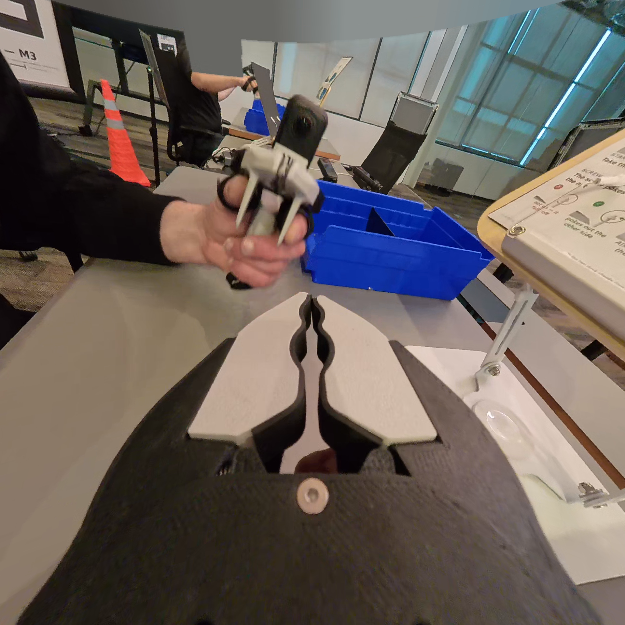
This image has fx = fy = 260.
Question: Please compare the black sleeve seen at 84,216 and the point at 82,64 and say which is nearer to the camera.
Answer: The black sleeve seen at 84,216 is the nearer one.

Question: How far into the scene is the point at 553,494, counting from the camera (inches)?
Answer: The point at 553,494 sits about 9.4 in away.

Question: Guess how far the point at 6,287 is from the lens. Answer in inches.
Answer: 48.8 in, roughly.

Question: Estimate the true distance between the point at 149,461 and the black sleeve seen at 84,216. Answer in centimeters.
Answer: approx 37.7 cm

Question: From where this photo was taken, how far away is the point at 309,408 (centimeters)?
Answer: Approximately 25.3 cm.

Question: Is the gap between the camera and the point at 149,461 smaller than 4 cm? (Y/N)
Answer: N.

